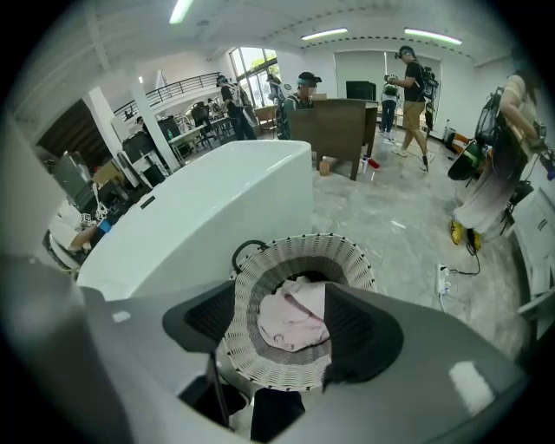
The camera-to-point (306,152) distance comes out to 0.454 metres.
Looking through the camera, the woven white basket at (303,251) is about 0.423 metres away.
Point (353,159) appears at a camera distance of 1.058 metres.
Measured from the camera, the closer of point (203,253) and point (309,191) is point (203,253).
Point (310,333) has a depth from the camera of 0.348 metres.
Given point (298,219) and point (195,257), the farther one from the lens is point (298,219).
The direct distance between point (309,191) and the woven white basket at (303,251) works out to 0.295 metres.
